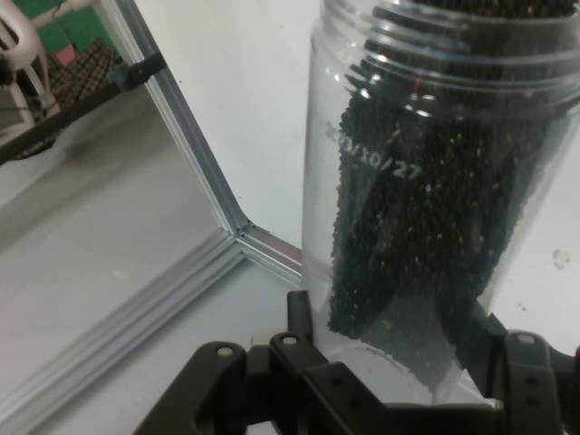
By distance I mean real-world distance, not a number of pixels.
dist pixel [221, 232] to pixel [218, 161] = 34.2 cm
pixel [545, 313] camera depth = 44.9 cm
pixel [218, 161] depth value = 79.6 cm
pixel [296, 50] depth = 48.2 cm
sensor-to-pixel [4, 89] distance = 151.1 cm
pixel [168, 38] compared to pixel [100, 263], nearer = pixel [168, 38]
Euclidean pixel [4, 89]–pixel [100, 263] = 60.7 cm
